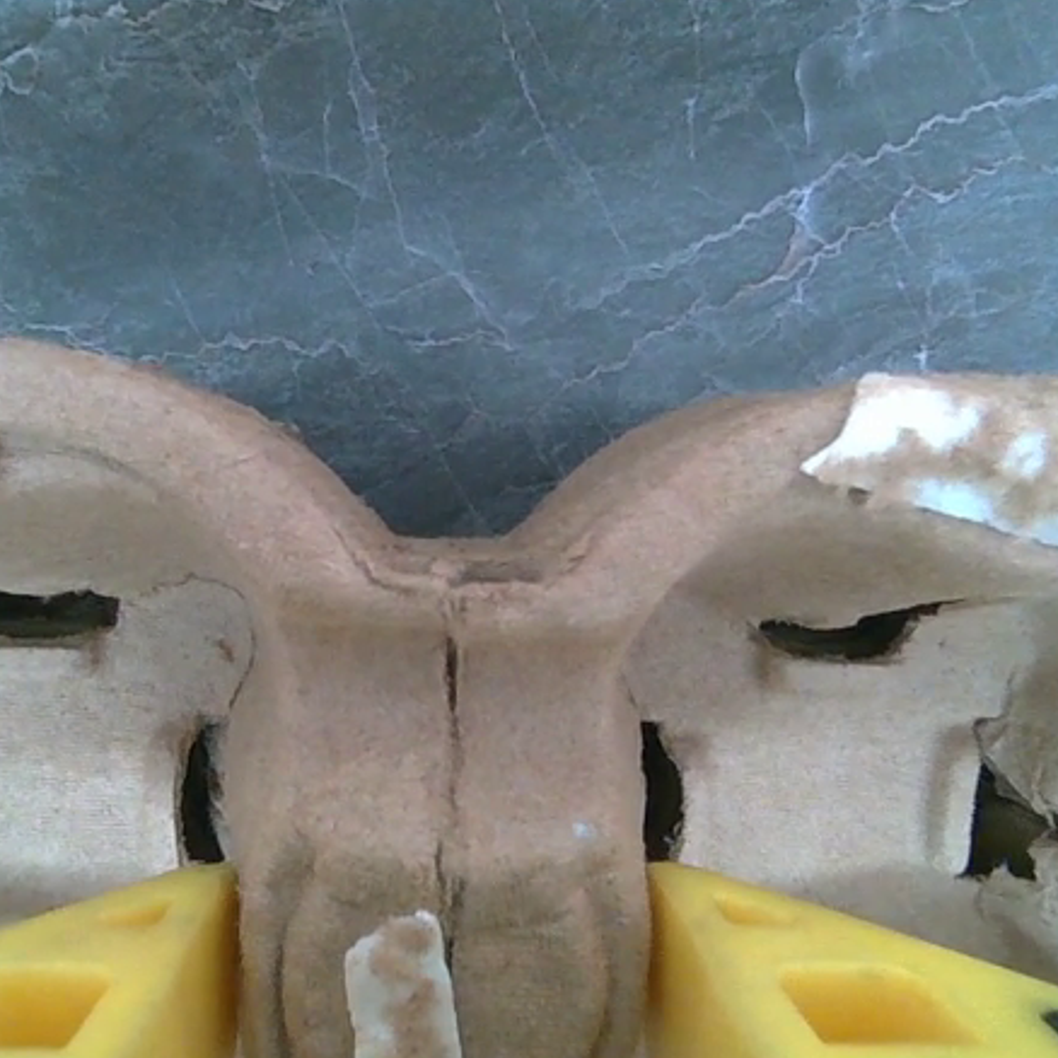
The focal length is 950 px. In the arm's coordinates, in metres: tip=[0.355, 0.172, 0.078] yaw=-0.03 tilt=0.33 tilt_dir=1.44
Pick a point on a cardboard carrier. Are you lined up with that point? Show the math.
Cardboard carrier: pixel (445, 708)
Going straight down, the gripper lands at: (446, 910)
Error right in the image ≈ 0.000 m
Error up in the image ≈ 0.025 m
Image right, in the arm's axes = (cos(yaw), sin(yaw)) = (cos(-0.03), sin(-0.03)) = (1.000, -0.030)
Image up, in the arm's axes = (-sin(yaw), cos(yaw)) = (0.030, 1.000)
Move = error right × image right + error up × image up = 0.000 × (1.000, -0.030) + 0.025 × (0.030, 1.000) = (0.001, 0.025) m
New position = tip + move = (0.355, 0.172) + (0.001, 0.025) = (0.356, 0.197) m
Length of the move = √(0.001² + 0.025²) = 0.025 m
Lined up (within 0.02 m)? 0.025 ≥ 0.02, so no
